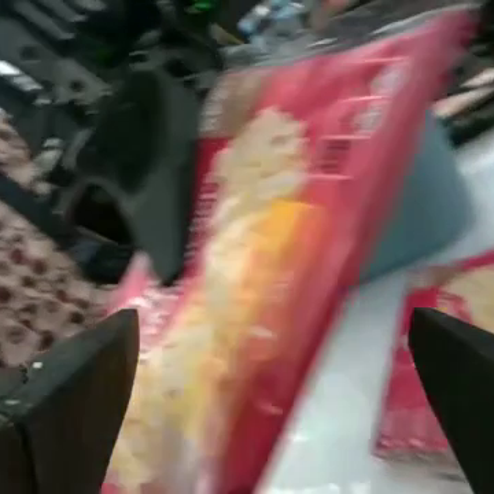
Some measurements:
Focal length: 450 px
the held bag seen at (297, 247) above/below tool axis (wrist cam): 0.015 m up
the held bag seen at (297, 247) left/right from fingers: 0.007 m to the right
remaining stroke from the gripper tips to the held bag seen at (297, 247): 0.012 m
